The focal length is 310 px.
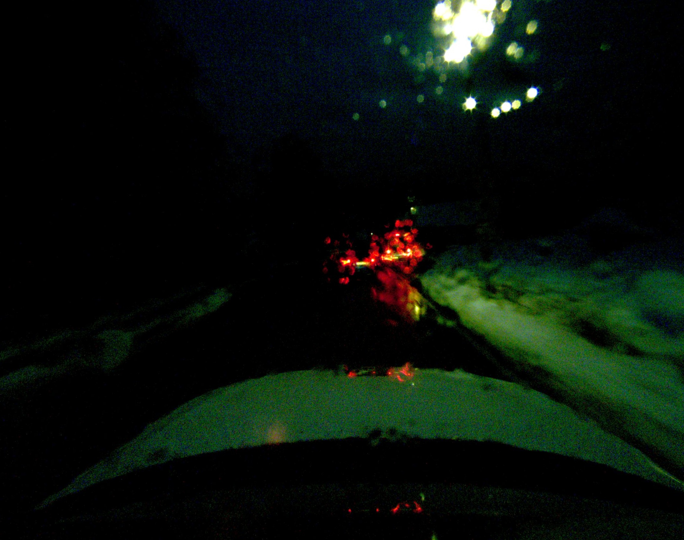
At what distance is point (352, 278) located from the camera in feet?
54.3

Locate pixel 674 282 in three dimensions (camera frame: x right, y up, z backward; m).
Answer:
(7.69, -0.30, -6.71)

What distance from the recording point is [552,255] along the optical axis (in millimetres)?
14163

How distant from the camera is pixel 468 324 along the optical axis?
598 centimetres

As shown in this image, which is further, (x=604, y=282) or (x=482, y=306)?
(x=604, y=282)

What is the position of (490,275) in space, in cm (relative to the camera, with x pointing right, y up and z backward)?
(497, -18, -1004)

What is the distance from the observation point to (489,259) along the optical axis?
16238 millimetres

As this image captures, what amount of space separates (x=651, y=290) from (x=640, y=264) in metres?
4.06

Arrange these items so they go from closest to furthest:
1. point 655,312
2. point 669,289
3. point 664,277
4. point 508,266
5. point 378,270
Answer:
point 655,312, point 669,289, point 664,277, point 508,266, point 378,270

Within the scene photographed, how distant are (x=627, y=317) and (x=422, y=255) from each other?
3393 cm

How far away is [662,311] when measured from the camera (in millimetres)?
4870

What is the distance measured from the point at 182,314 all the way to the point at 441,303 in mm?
6850

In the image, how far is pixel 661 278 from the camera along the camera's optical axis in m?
7.36

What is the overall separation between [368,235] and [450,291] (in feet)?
215

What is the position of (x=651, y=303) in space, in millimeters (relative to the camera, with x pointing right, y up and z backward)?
(5634, -604, -5326)

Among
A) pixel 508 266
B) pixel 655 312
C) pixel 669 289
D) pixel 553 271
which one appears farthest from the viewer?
pixel 508 266

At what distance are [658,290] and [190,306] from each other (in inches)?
478

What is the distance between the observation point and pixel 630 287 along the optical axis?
6.65 m

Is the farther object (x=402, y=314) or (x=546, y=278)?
(x=546, y=278)

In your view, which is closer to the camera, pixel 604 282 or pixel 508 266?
pixel 604 282

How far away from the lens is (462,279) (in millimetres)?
9838

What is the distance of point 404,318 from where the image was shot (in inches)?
275

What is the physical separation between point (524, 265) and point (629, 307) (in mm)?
7834
